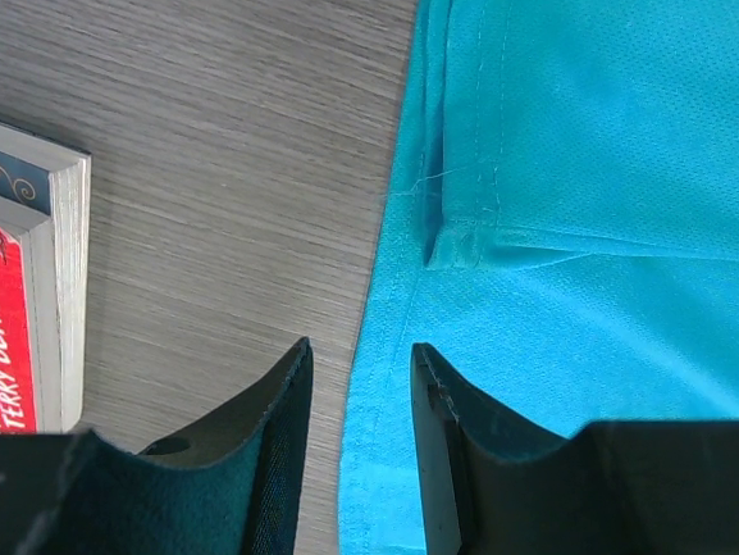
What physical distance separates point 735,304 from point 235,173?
19.4 cm

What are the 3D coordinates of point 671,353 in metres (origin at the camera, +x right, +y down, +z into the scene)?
(0.122, 0.030, 0.198)

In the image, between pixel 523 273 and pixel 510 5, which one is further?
pixel 523 273

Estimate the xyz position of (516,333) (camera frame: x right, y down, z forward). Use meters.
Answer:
(0.060, 0.023, 0.204)

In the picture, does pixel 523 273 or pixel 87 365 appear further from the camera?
pixel 87 365

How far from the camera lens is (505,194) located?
6.98 inches

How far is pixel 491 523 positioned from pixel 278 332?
0.552 ft

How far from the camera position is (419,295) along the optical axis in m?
0.202

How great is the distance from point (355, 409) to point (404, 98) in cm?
13.9

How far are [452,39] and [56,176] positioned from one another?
0.140m

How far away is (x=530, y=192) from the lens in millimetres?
176

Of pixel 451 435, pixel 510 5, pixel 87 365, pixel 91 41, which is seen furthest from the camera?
pixel 87 365

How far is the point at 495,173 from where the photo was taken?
0.572 ft

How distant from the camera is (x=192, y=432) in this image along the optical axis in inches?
3.28

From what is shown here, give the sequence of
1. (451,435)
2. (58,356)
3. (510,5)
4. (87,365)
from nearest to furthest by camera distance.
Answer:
(451,435)
(510,5)
(58,356)
(87,365)

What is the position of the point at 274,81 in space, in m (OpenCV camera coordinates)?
(-0.032, -0.066, 0.170)

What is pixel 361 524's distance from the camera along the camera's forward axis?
271 mm

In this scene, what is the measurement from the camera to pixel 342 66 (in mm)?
166

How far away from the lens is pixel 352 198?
0.612 ft

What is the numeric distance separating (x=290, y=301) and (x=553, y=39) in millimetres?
135

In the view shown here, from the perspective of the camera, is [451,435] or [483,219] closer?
[451,435]

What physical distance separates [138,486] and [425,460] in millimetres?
84

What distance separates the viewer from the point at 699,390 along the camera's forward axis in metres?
0.204
